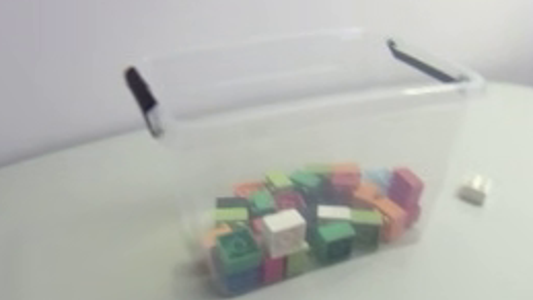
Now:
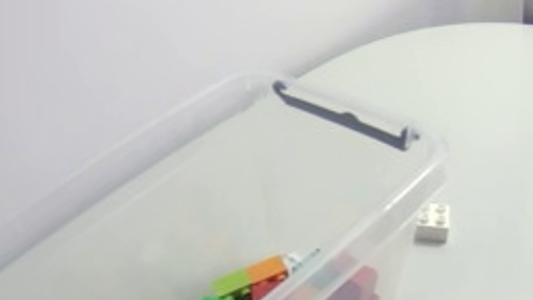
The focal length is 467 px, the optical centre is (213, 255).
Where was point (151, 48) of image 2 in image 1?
[306, 15]
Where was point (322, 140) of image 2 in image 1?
[411, 83]
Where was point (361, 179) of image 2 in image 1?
[429, 111]
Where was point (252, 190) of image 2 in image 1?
[353, 112]
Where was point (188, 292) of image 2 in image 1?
[286, 166]
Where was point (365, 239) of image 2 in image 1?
[419, 98]
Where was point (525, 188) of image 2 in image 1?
out of view
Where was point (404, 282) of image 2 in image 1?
[443, 215]
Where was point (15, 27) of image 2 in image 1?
out of view
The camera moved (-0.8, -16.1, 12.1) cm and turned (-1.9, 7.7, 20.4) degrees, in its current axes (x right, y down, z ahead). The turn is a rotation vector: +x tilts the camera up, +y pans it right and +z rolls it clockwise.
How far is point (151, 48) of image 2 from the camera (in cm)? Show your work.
In image 1: (306, 15)
Lens distortion: too large to triangulate
Depth ≈ 54.4 cm
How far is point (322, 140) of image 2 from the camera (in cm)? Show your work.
In image 1: (411, 83)
Lens distortion: too large to triangulate
Depth ≈ 32.2 cm
